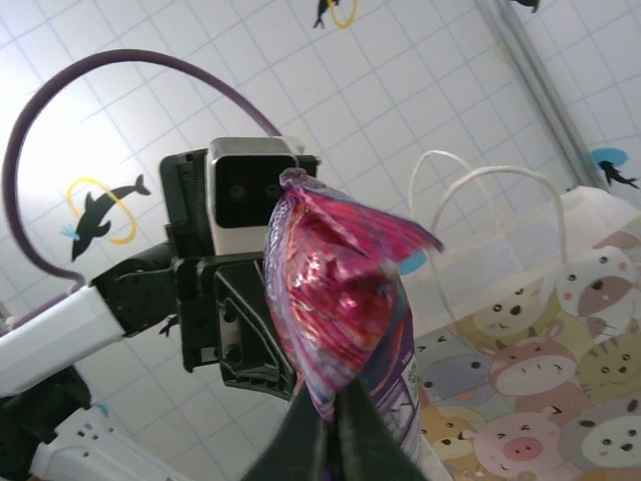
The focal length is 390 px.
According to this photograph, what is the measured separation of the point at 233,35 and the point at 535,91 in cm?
55.5

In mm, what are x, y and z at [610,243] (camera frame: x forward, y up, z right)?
(236, -1, 174)

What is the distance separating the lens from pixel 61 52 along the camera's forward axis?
658 mm

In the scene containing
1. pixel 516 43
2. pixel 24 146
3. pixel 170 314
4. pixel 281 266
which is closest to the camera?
pixel 281 266

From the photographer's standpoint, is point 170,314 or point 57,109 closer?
point 170,314

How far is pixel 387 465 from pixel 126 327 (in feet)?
1.036

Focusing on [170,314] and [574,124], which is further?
[574,124]

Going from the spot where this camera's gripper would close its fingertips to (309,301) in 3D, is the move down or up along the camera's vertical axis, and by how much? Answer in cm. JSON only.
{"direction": "up", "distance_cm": 2.3}

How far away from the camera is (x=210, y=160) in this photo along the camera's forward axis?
0.197 meters

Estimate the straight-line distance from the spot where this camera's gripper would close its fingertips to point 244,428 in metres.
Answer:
0.726

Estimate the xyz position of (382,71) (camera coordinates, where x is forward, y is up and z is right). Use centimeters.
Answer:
(71.2, 30.9, 10.5)

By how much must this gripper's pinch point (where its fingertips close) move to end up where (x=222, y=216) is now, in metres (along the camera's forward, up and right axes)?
(0.112, 0.047, -0.056)

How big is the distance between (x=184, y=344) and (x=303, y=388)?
165 millimetres

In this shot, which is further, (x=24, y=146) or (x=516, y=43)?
(x=516, y=43)

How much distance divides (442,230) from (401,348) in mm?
680

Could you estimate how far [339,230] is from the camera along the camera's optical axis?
0.082 m

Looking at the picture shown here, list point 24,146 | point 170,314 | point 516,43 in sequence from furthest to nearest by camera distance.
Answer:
point 516,43, point 24,146, point 170,314

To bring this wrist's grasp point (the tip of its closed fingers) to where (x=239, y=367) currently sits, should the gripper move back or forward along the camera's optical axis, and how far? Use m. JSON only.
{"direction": "forward", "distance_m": 0.102}

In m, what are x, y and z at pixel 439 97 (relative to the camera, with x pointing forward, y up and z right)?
(0.726, 0.266, 0.214)

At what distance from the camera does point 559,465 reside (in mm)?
271

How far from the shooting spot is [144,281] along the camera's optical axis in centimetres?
29.5

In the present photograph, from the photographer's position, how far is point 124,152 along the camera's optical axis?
2.210 feet

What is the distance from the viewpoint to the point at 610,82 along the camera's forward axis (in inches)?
24.14

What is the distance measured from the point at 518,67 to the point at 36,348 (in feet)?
2.740

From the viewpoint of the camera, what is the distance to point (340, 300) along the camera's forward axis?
2.89 inches

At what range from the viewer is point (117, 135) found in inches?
26.39

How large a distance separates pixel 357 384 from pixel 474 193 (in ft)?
2.408
